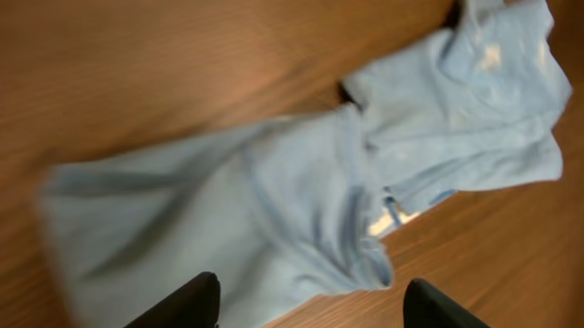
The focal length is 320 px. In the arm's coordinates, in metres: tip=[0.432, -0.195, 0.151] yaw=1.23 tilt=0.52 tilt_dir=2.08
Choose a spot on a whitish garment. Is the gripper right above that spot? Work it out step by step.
Whitish garment: at (247, 204)
Where the gripper would land: (239, 205)
Offset right in the image ≈ 0.006 m
Offset up in the image ≈ 0.000 m
Image right, in the arm's axes = (cos(yaw), sin(yaw)) = (cos(1.23), sin(1.23)) = (0.334, 0.942)
Image up, in the arm's axes = (-sin(yaw), cos(yaw)) = (-0.942, 0.334)
Move = offset right · image right + offset up · image up = 0.006 · (0.334, 0.942) + 0.000 · (-0.942, 0.334) = (0.002, 0.006) m
Goal = tip + move = (0.432, -0.195) + (0.002, 0.006) = (0.434, -0.189) m
Distance to move = √(0.002² + 0.006²) = 0.006 m
Lined up (within 0.02 m)? 0.006 < 0.02, so yes
